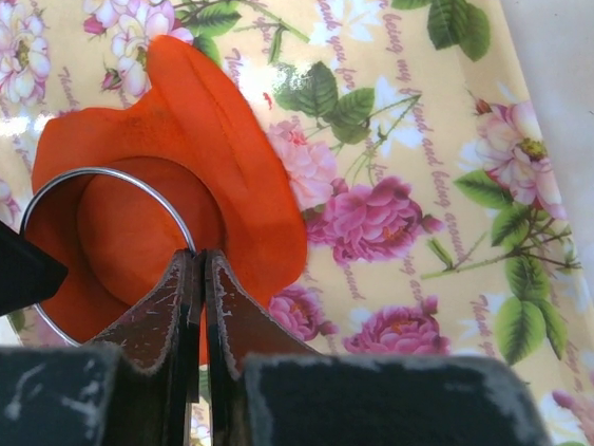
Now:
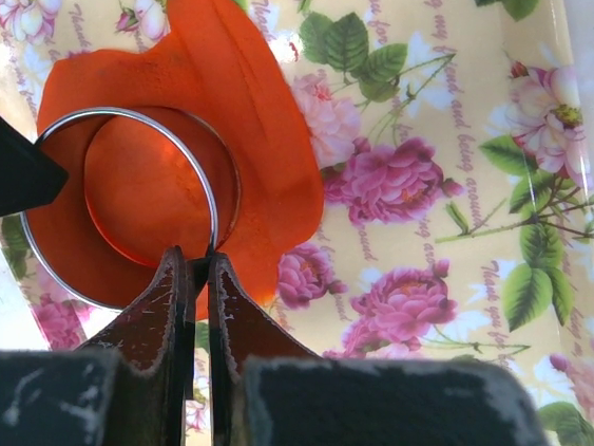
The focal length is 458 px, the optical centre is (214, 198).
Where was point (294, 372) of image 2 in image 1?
on the gripper
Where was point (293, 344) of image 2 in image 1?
on the gripper
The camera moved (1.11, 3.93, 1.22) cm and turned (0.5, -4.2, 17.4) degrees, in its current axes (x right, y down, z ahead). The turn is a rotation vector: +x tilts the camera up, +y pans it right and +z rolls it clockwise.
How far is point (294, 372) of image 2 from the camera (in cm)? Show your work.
Match in image 1: it moves with the camera, so can't triangulate
Depth by eye ≈ 3.3 cm
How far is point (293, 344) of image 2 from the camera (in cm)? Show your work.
Match in image 1: it moves with the camera, so can't triangulate
Depth by eye ≈ 7.9 cm
